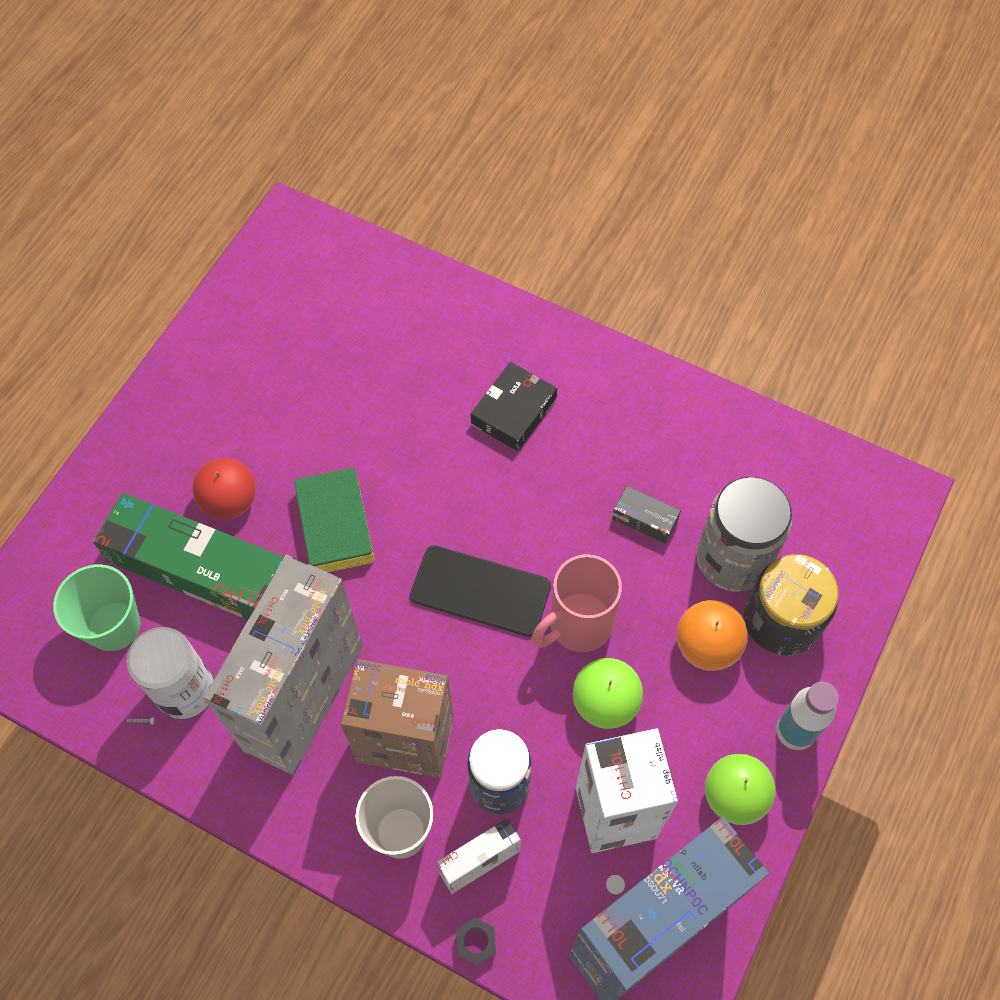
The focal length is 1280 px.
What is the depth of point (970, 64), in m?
2.619
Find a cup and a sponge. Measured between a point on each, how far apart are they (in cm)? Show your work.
Cup: at (98, 607), depth: about 144.9 cm
Sponge: at (334, 520), depth: about 146.7 cm
Offset across the image: about 28.3 cm
Depth offset = 146.7 - 144.9 = 1.8 cm
Distance = sqrt(offset across the image^2 + depth offset^2) = sqrt(28.3^2 + 1.8^2) = 28.4 cm
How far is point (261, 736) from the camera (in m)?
1.243
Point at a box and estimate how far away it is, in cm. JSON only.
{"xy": [398, 718], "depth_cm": 124.2}
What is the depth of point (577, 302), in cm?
237.7
